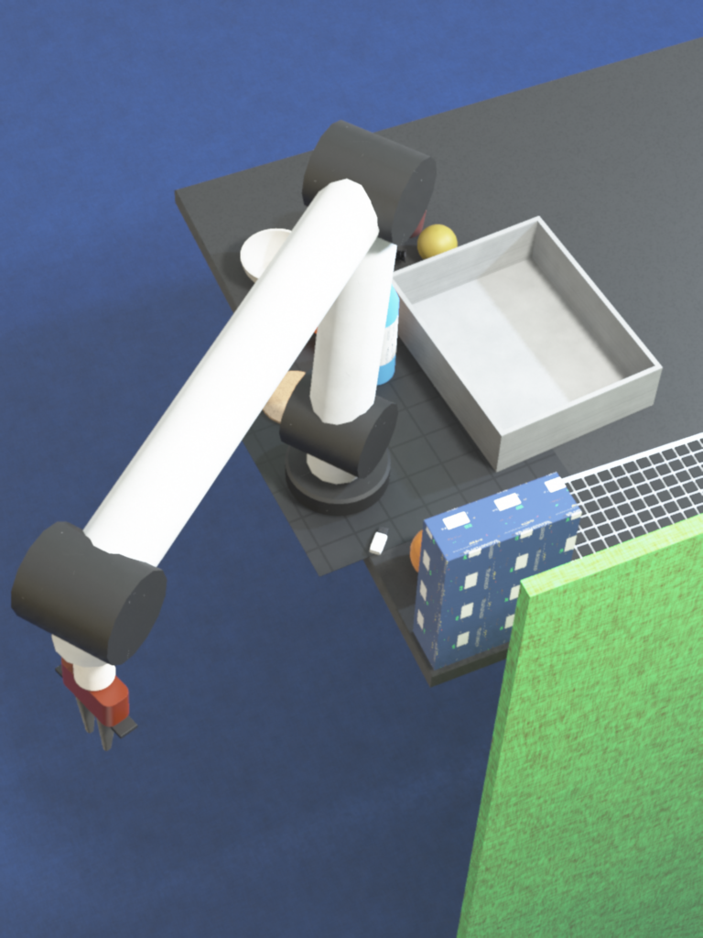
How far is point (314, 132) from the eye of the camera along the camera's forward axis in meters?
4.051

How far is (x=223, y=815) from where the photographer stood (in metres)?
3.059

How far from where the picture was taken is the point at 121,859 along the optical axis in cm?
300.8

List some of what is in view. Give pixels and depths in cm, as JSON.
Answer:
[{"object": "ball", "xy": [436, 241], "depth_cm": 252.6}, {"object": "box", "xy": [488, 565], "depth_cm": 203.0}]

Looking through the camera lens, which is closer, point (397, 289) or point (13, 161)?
point (397, 289)

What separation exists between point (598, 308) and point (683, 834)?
2.370ft

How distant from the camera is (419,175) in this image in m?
1.950

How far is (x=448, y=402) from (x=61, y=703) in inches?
44.01

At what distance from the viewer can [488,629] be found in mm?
2153

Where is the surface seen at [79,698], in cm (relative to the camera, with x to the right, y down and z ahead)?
(-28.6, 24.1, 189.1)

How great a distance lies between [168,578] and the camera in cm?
333.9

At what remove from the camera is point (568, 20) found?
4.296 m

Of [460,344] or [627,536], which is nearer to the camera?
[627,536]

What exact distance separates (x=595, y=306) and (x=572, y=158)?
13.76 inches

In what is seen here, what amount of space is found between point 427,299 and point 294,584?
954 mm

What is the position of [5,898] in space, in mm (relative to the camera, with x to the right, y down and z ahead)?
(-571, 707, 2963)

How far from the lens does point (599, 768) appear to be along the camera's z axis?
2121 millimetres

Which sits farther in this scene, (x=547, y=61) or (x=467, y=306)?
(x=547, y=61)
